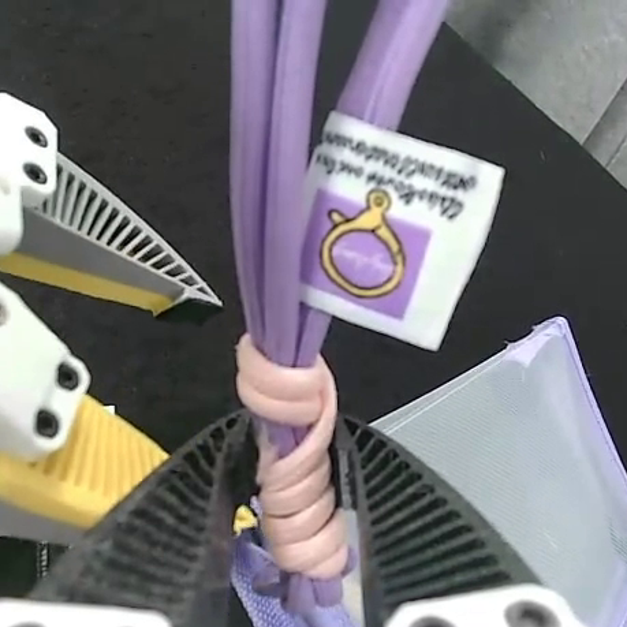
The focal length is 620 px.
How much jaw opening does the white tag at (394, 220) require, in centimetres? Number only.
2.8
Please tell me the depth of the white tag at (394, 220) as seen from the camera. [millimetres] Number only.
95
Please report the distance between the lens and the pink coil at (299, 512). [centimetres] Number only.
12.0
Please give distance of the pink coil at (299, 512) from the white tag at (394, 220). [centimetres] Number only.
6.0
